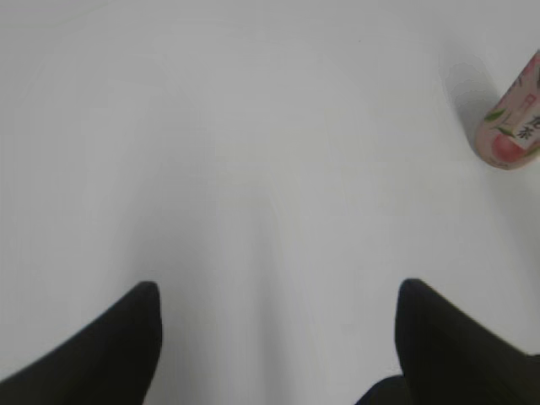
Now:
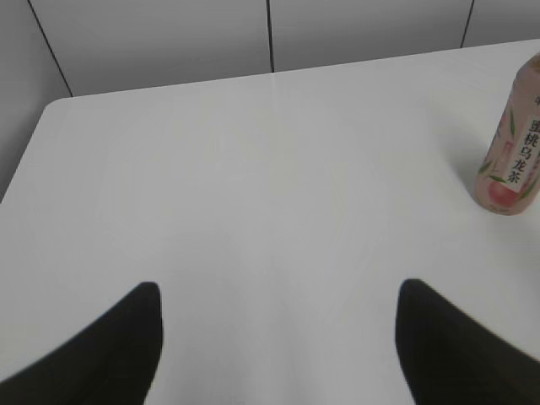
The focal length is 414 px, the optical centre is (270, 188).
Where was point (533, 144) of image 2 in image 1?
out of view
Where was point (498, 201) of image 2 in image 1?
[500, 155]
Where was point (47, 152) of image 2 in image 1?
out of view
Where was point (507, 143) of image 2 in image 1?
[529, 96]
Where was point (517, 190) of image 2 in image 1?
[525, 146]
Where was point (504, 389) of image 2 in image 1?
on the gripper
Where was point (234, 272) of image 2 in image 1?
[199, 219]
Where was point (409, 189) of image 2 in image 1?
[403, 130]
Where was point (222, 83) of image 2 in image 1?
out of view
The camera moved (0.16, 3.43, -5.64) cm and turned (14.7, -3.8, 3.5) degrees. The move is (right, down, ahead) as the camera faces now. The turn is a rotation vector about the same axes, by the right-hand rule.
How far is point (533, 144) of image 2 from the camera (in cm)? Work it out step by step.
In image 1: out of view, so can't triangulate
Depth by eye ≈ 32.0 cm
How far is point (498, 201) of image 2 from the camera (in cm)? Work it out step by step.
In image 1: (500, 155)
Lens distortion: small
Without the rotation = (500, 155) rotated by (-14.7, 3.8, -3.5) degrees = (540, 247)
Disparity in y = 247 - 201 = 46 px
Pixels from centre = 247 - 188 = 59 px
Depth = (focal length · move down - pixels from centre · move ahead) / disparity = (414 · 3.43 - 59 · (-5.64)) / 46 = (1420.02 - (-332.76)) / 46 = 1752.78 / 46 = 38.1 cm
